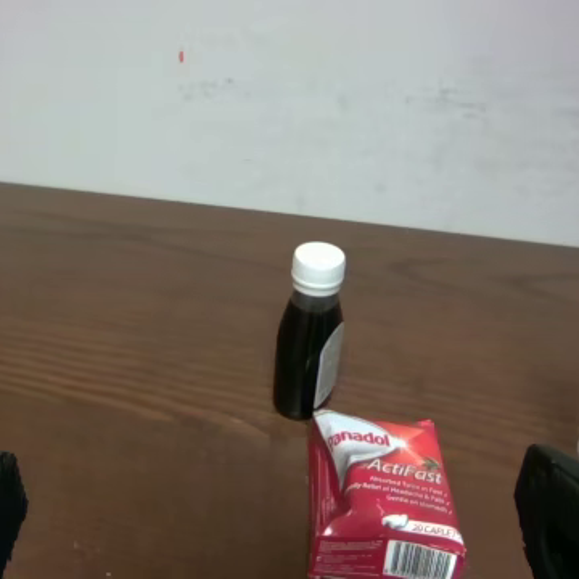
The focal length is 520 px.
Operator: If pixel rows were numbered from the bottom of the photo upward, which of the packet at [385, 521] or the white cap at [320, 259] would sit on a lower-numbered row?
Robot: The packet
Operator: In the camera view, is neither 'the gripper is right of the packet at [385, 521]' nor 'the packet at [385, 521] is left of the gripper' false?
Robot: No
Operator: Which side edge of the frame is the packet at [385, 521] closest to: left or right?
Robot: Right
